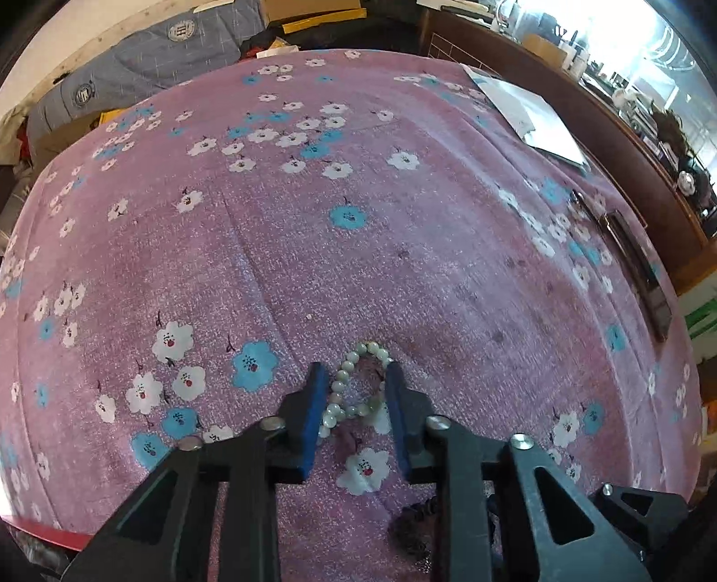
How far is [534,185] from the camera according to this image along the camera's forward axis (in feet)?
0.701

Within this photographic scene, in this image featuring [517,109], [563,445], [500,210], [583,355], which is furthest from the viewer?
[517,109]

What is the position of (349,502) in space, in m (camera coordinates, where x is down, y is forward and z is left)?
(0.098, 0.101, 0.004)

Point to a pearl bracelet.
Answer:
(353, 384)

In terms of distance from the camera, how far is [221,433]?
109 millimetres

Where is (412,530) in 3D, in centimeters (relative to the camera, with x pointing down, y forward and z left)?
(11.6, 9.5, -2.7)

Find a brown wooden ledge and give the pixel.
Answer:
[560,83]

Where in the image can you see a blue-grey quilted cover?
(146, 65)

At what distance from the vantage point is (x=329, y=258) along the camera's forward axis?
0.508 feet

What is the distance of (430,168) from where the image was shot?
19.9 centimetres

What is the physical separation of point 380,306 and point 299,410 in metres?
0.077

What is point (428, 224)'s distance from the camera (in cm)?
17.3

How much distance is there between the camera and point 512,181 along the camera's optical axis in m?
0.209

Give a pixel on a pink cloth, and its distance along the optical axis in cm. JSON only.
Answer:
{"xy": [403, 249], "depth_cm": 16.2}

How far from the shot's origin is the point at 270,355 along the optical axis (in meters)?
0.128

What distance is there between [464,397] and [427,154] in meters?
0.187

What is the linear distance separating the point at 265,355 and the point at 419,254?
104 millimetres

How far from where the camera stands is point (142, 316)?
127mm

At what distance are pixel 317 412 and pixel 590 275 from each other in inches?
9.37

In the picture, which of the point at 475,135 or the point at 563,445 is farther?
the point at 475,135

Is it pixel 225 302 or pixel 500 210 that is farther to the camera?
pixel 500 210
